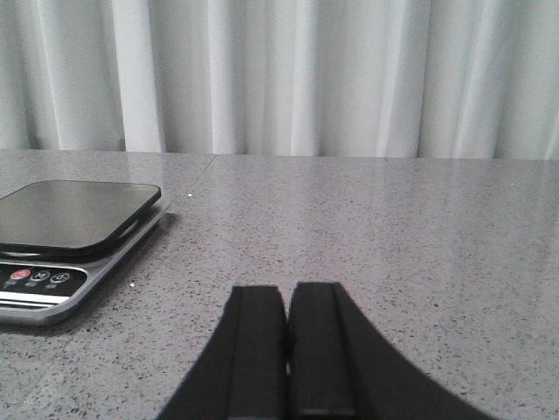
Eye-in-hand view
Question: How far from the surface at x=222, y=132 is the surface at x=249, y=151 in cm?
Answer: 6 centimeters

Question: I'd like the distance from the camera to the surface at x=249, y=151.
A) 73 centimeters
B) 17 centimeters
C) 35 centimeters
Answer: A

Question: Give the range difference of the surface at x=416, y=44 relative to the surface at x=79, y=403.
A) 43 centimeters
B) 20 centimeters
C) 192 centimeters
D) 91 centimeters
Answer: A

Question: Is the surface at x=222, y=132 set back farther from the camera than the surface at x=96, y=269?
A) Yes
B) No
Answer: A

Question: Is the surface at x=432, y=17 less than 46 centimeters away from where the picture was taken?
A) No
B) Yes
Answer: A

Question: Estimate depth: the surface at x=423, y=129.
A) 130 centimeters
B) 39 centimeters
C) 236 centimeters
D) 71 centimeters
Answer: D

